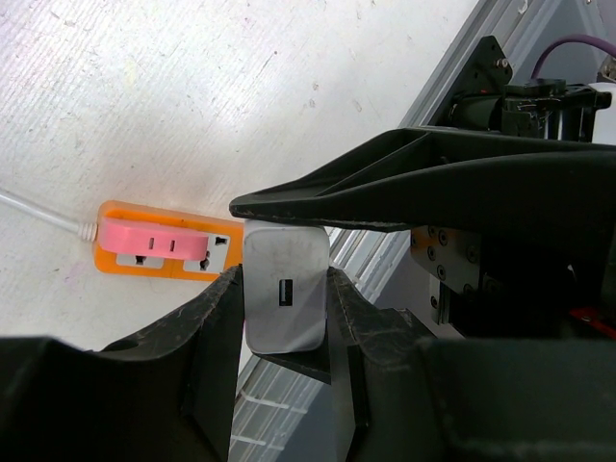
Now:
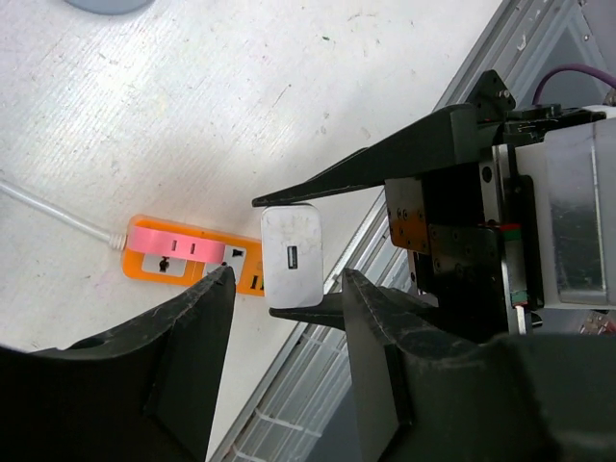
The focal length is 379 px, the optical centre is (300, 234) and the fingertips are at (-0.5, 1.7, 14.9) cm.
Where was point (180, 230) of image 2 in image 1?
[157, 219]
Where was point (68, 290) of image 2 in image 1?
[35, 284]
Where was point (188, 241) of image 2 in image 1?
[166, 237]
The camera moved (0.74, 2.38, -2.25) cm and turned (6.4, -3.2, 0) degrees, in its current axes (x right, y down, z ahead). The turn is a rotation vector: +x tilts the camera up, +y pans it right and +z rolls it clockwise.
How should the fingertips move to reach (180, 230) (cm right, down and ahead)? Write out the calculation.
Match in image 1: (157, 219)
Lens distortion: small
With the camera's turn undone = (157, 219) rotated by (-6.4, 3.2, 0) degrees = (180, 261)
Disparity in y = 261 - 230 = 31 px
Pixels from centre = 261 - 234 = 27 px
Depth = (focal length * move down - pixels from centre * move ahead) / disparity = (379 * 2.38 - 27 * (-2.25)) / 31 = (902.02 - (-60.75)) / 31 = 962.77 / 31 = 31.1 cm
Right of the camera = (x - centre x) * depth / focal length = (180 - 300) * 31.1 / 379 = -9.8 cm
Down from the camera = (y - centre y) * depth / focal length = (230 - 234) * 31.1 / 379 = -0.3 cm
From the fingertips = (right, down, depth) - fingertips = (-9.8, -0.3, 31.1) - (-0.5, 1.7, 14.9) = (-9.3, -2.0, 16.2) cm
Would the fingertips close on that exact spot? no
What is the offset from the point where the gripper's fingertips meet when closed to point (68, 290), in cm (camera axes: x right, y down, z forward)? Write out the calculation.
Match in image 1: (35, 284)
Lens distortion: small
With the camera's turn undone = (35, 284) rotated by (-6.4, 3.2, 0) degrees = (60, 325)
Disparity in y = 325 - 290 = 35 px
Pixels from centre = 325 - 234 = 91 px
Depth = (focal length * move down - pixels from centre * move ahead) / disparity = (379 * 2.38 - 91 * (-2.25)) / 35 = (902.02 - (-204.75)) / 35 = 1106.77 / 35 = 31.6 cm
Right of the camera: about -19.5 cm
Down from the camera: about 4.7 cm
From the fingertips = (right, down, depth) - fingertips = (-19.5, 4.7, 31.6) - (-0.5, 1.7, 14.9) = (-19.0, 3.0, 16.7) cm
Would the fingertips close on that exact spot? no
